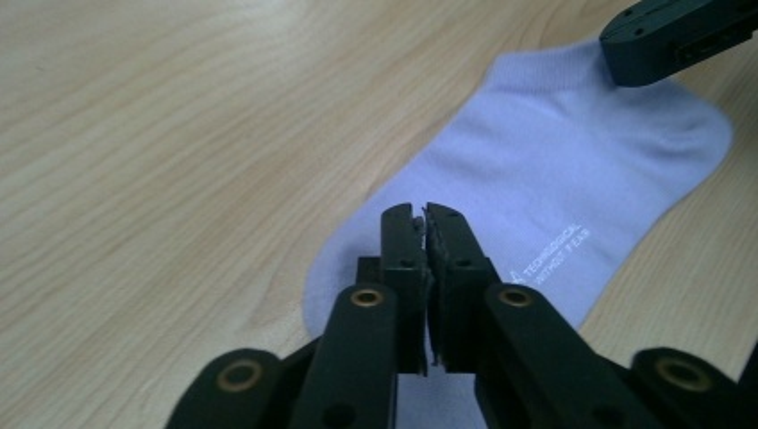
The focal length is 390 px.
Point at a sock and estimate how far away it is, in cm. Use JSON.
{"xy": [567, 156], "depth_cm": 16.4}
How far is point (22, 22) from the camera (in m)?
0.180
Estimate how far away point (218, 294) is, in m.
0.133
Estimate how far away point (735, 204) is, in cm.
16.1
